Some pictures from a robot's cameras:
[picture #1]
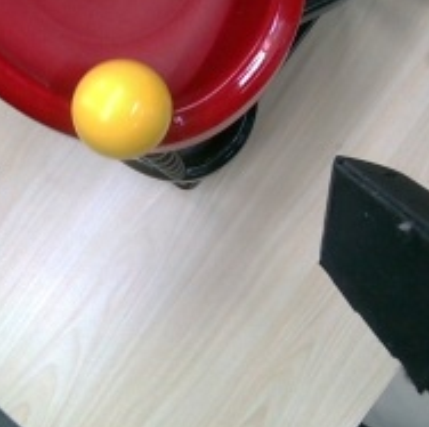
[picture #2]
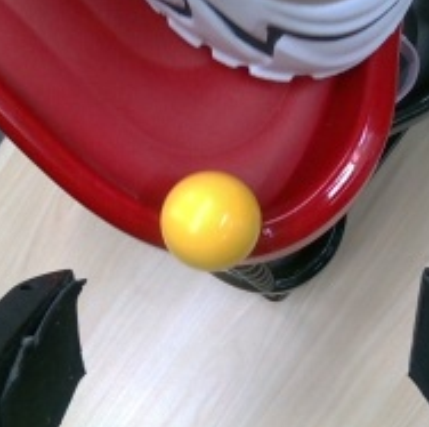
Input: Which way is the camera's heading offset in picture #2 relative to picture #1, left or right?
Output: Left.
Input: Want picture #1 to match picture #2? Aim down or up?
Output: Up.
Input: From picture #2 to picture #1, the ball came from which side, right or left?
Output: Right.
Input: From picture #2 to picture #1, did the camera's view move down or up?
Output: Down.
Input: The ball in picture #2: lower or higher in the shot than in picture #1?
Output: Lower.
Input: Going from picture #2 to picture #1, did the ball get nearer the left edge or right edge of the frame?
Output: Left edge.
